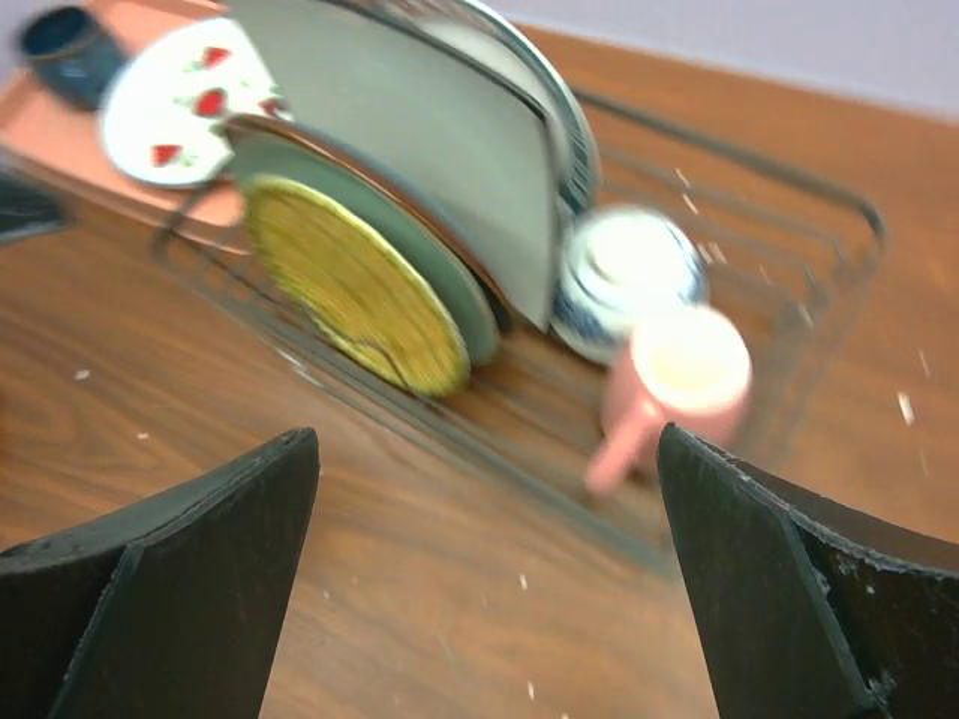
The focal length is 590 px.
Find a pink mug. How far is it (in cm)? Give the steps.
Location: (681, 370)
Edge pixels: (605, 388), (741, 419)
Size in the image = √((741 - 605)² + (419 - 388)²) = 139 px
Real size ≈ 7.8 cm
Distance = focal length × real size / size in the image = 590 × 7.8 / 139 = 33.1 cm
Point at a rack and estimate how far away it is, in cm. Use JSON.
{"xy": [790, 243], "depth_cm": 46.3}
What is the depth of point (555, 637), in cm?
38.0
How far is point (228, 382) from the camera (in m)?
0.475
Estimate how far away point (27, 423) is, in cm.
48.2
